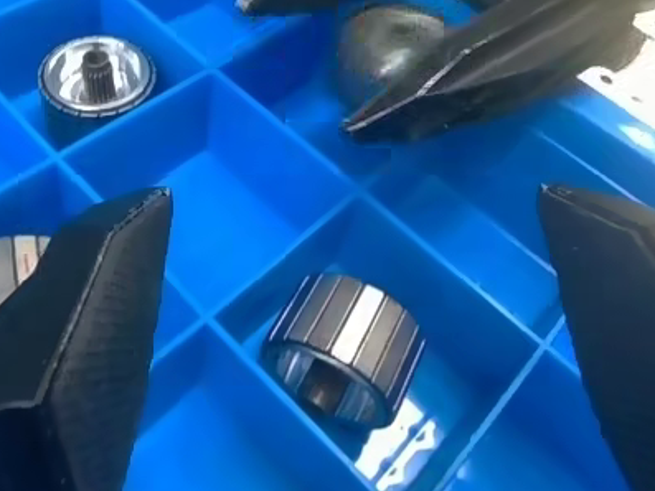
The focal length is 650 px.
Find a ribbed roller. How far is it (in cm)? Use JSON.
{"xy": [342, 346], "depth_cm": 14.6}
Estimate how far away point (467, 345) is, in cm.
16.5
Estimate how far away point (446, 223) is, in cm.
20.0
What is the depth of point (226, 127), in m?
0.195
